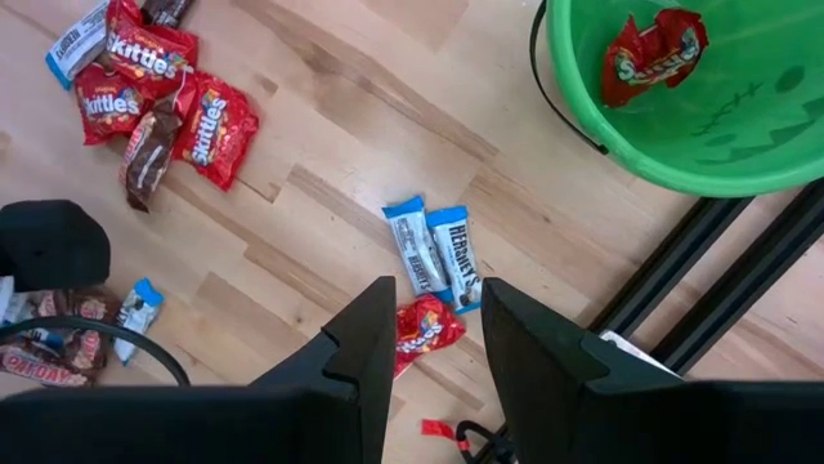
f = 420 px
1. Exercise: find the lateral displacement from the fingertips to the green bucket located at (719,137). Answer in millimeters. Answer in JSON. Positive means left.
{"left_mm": -173}
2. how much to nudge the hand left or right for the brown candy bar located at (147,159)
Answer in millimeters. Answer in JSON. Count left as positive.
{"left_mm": 231}
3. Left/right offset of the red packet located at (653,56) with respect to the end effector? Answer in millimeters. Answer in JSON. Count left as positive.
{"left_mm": -156}
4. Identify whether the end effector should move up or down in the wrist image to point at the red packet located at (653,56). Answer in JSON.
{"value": "up"}
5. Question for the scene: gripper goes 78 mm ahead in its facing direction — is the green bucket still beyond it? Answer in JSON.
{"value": true}
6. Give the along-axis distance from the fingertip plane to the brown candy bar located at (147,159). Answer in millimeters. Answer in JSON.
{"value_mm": 250}
